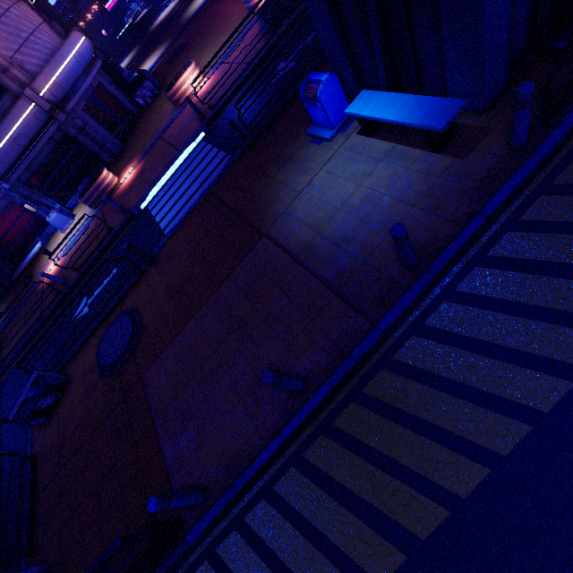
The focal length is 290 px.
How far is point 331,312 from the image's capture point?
5.39 metres

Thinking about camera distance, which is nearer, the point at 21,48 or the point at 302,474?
the point at 302,474

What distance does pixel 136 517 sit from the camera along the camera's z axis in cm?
580

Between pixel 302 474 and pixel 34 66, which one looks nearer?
pixel 302 474

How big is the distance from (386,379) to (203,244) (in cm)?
640

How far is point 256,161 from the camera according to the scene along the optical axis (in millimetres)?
9047

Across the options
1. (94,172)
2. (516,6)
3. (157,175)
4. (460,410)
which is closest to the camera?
(460,410)

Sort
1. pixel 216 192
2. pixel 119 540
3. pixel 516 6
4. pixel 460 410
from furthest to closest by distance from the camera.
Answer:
1. pixel 216 192
2. pixel 516 6
3. pixel 119 540
4. pixel 460 410

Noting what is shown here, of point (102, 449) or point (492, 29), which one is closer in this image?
point (492, 29)

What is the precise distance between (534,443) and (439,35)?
6.49m

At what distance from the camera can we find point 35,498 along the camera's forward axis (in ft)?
25.7

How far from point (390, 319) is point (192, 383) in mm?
4587

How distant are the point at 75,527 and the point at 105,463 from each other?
1376 millimetres

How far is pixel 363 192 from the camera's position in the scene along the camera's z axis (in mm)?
6203

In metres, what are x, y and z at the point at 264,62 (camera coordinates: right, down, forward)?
(-0.96, -9.77, 12.48)

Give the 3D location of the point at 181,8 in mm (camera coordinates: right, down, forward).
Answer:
(-10494, -27730, 28578)

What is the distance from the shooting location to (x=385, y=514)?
12.8ft

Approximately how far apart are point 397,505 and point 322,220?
5.20 metres

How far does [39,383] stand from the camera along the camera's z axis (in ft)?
29.7

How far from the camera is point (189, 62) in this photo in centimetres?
1522

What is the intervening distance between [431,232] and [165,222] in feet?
31.4

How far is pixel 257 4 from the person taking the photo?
459 inches

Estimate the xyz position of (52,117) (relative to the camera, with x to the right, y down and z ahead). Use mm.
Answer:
(-12398, -8937, 15172)
